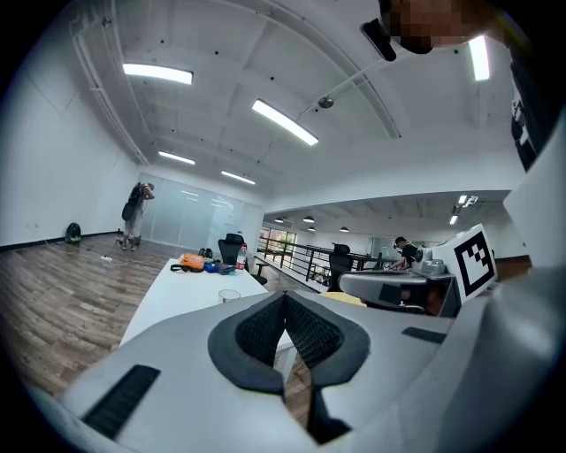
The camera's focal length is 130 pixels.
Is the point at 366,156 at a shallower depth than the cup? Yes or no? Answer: no
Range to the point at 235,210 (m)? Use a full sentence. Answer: The distance between the lens and the point at 235,210 is 5.53 m.
